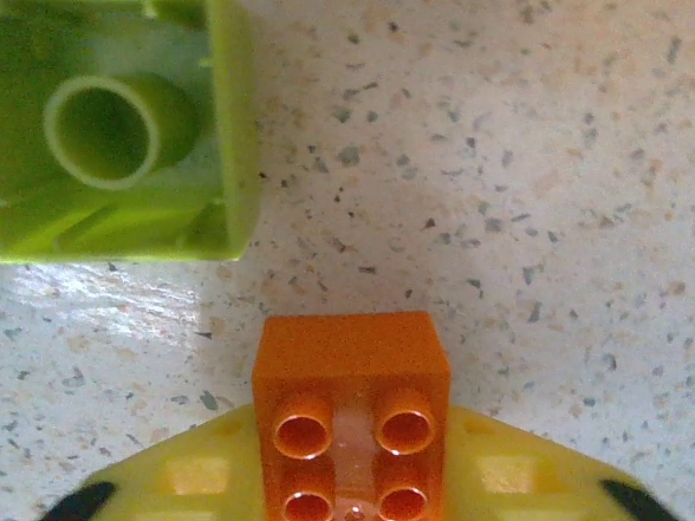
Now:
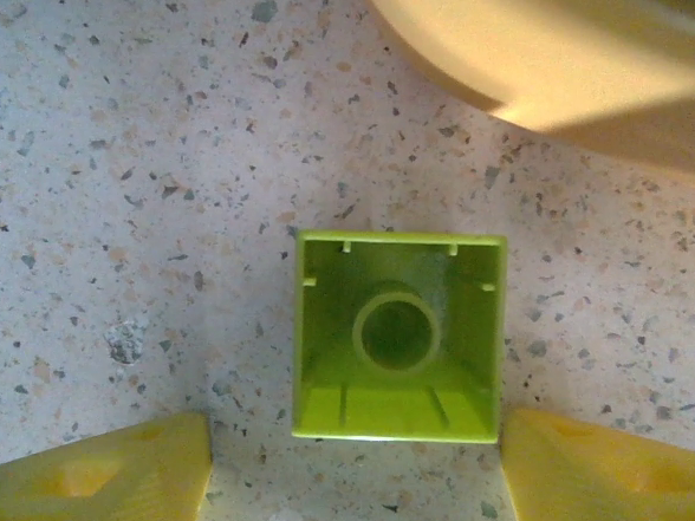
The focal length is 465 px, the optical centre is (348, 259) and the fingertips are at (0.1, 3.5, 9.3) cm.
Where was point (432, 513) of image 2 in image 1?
[248, 337]
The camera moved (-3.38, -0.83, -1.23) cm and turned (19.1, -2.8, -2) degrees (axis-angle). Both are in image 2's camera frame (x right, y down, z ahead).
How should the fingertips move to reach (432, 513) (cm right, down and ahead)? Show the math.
In image 1: (248, 337)
Lens distortion: small
Without the rotation = (248, 337) rotated by (-19.1, 2.8, 2) degrees = (255, 507)
Shift in x = 255 - 432 = -177 px
Pixels from centre = 255 - 348 = -93 px
Depth = (focal length * move right - pixels from centre * move ahead) / shift = (465 * (-3.38) - (-93) * (-1.23)) / (-177) = (-1571.7 - 114.39) / (-177) = -1686.09 / (-177) = 9.5 cm
Right of the camera = (x - centre x) * depth / focal length = (432 - 348) * 9.5 / 465 = 1.7 cm
Down from the camera = (y - centre y) * depth / focal length = (513 - 259) * 9.5 / 465 = 5.2 cm
From the fingertips = (right, down, depth) - fingertips = (1.7, 5.2, 9.5) - (0.1, 3.5, 9.3) = (1.6, 1.7, 0.2) cm
Between the fingers? maybe
